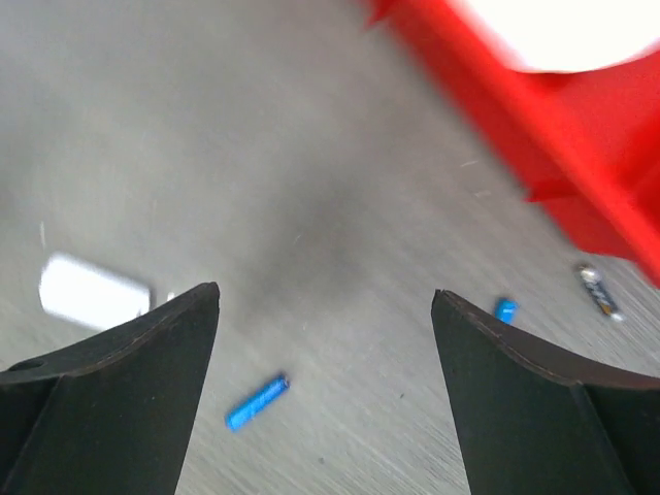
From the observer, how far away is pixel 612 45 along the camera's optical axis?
0.226 metres

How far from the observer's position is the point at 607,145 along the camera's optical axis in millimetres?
262

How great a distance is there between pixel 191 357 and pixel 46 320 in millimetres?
157

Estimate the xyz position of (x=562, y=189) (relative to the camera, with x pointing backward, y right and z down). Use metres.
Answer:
(-0.220, 0.127, -0.032)

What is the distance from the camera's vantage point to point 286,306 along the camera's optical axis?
242 millimetres

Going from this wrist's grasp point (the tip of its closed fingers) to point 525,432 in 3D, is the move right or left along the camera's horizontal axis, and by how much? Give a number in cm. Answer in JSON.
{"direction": "right", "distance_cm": 4.1}

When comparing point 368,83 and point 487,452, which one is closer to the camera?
point 487,452

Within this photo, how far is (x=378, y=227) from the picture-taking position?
0.247 m

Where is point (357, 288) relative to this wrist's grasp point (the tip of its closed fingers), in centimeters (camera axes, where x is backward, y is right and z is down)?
(-9.8, 1.8, 0.7)

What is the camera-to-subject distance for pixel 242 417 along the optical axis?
23.8 cm

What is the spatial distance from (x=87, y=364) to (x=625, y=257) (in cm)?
24.1

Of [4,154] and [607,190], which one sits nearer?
[607,190]

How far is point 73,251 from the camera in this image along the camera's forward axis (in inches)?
8.86

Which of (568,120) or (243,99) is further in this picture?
(568,120)

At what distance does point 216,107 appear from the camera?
23.1cm

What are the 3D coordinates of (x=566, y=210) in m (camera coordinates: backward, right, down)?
(-0.233, 0.137, -0.021)

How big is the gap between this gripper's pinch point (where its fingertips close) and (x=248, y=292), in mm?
102

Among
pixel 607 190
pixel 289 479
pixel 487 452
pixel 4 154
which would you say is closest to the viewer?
pixel 487 452

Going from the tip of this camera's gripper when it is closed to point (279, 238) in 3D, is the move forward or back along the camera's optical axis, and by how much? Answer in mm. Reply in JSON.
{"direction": "forward", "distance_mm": 90}

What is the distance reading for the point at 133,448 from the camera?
0.287 ft

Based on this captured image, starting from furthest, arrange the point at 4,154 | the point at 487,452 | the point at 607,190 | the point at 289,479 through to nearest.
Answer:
the point at 289,479 → the point at 4,154 → the point at 607,190 → the point at 487,452

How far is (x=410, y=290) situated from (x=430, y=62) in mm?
137

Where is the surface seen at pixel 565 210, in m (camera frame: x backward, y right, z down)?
(-0.234, 0.137, -0.021)

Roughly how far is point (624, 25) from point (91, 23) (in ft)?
0.983

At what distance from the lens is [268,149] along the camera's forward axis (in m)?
0.236

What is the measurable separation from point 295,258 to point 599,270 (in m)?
0.202

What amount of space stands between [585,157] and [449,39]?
86 mm
